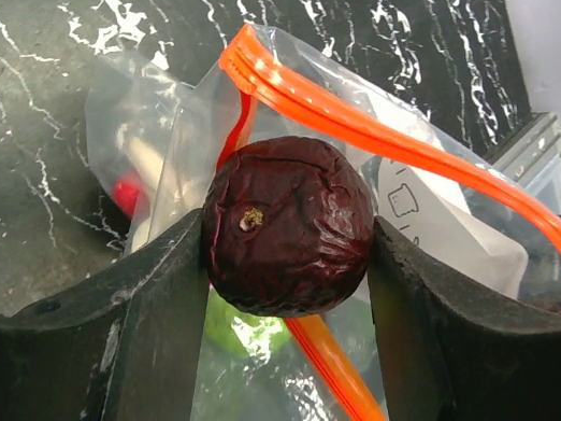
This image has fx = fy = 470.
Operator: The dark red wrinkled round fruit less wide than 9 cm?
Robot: Yes.
